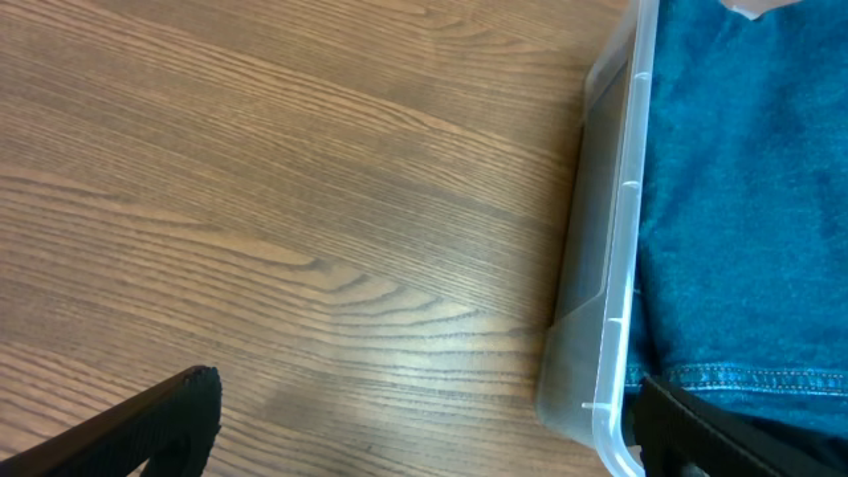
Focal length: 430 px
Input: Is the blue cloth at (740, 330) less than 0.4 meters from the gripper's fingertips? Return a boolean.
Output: true
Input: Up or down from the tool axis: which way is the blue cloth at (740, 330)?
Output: down
